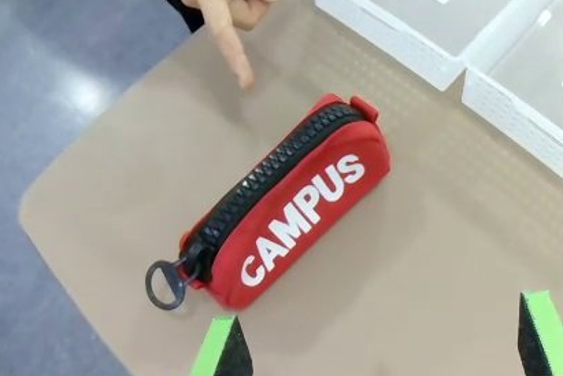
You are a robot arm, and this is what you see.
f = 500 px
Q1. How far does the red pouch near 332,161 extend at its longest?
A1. 214 millimeters.

